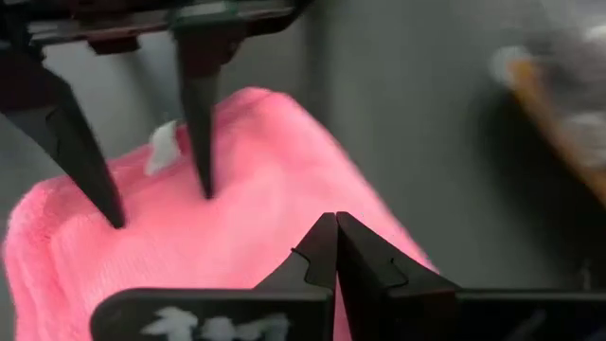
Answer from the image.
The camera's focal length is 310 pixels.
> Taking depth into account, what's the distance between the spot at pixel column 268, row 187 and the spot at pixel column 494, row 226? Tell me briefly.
It comes to 107 mm.
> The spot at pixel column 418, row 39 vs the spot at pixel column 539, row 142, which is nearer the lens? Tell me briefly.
Closer: the spot at pixel column 539, row 142
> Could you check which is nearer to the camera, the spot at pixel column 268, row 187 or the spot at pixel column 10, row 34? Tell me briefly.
That would be the spot at pixel column 10, row 34.
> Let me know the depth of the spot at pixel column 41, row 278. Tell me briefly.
It's 122 mm away.
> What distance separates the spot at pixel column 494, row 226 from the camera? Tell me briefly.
Close to 138 mm.
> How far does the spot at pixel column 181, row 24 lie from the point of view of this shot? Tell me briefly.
Approximately 124 mm.
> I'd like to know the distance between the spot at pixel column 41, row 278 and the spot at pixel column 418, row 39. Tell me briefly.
Close to 268 mm.
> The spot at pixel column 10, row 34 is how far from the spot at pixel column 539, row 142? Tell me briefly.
Best guess: 235 mm.
